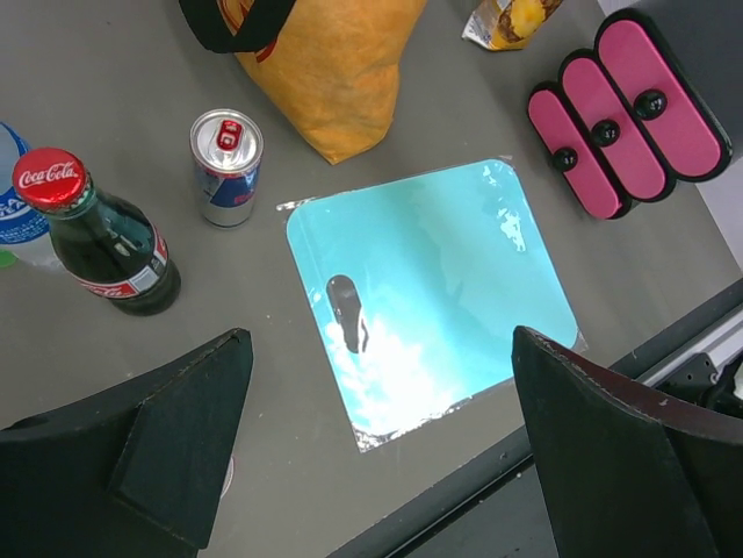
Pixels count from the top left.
Could you work out how far sideways the hand must move to line up with the teal cutting board @ column 424, row 267 (m)?
0.049 m to the right
how far is the teal cutting board @ column 424, row 267 in front of gripper along the direction its pointing
[m]
roughly 0.257 m
How far does the hand need to go straight ahead to be even with the red cap @ column 50, row 179 (m)?
roughly 0.072 m
Which direction and how far sideways to align the fingertips with the can @ column 225, row 138 (m)?
0.115 m to the left
Side of the cola bottle @ column 107, row 243 with respect to the end effector: left or right?
left
Does the TCP fall short of the can @ column 225, row 138 after 0.1 m along its heading? Write 1 for yes and 0 for no.
1
depth of the cola bottle @ column 107, row 243
[m]
roughly 0.251 m
Must the jaws be moved left so they line up with the red cap @ column 50, row 179? Write 1 for yes and 0 for no.
1
